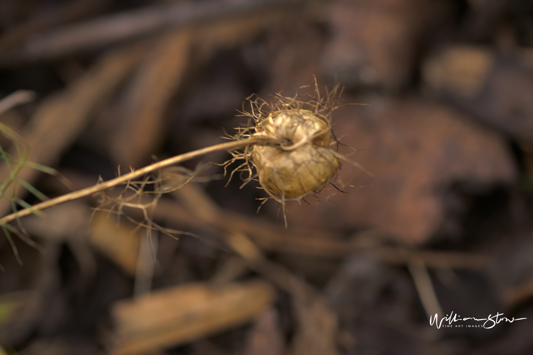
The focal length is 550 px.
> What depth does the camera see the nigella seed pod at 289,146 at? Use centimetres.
11.5
